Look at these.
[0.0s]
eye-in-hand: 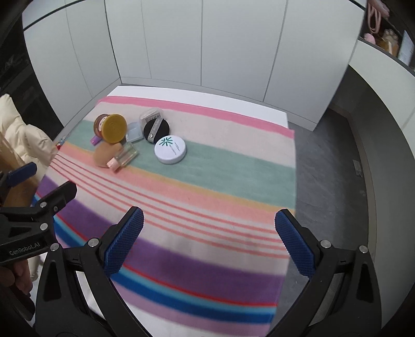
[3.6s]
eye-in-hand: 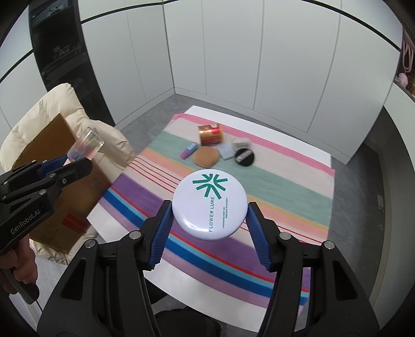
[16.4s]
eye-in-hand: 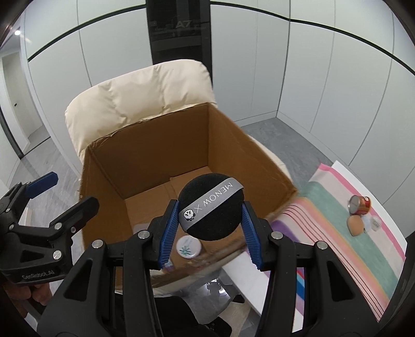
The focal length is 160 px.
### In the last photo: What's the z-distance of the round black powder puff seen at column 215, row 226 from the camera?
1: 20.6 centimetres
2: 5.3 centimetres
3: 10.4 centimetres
3

